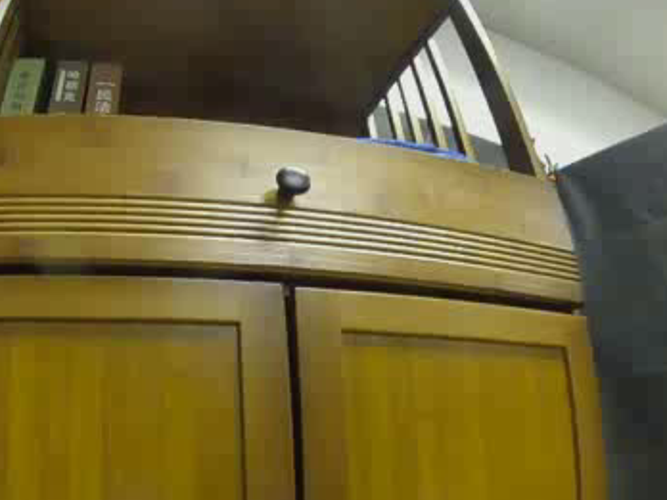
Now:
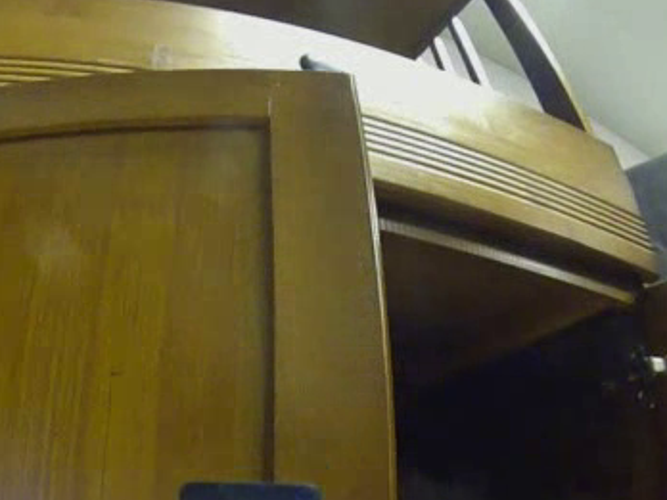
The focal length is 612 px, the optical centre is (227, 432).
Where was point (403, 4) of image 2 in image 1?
[380, 37]
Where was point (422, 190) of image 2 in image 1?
[384, 274]
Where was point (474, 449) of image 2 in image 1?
hidden
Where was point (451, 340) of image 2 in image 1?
hidden
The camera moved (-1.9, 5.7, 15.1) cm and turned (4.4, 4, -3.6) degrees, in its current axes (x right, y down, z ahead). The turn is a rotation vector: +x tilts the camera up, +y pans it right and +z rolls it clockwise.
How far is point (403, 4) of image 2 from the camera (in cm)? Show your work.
In image 1: (380, 37)
Lens distortion: too large to triangulate
Estimated depth ≈ 60.2 cm
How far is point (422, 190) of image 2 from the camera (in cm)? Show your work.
In image 1: (384, 274)
Lens distortion: too large to triangulate
Estimated depth ≈ 30.0 cm
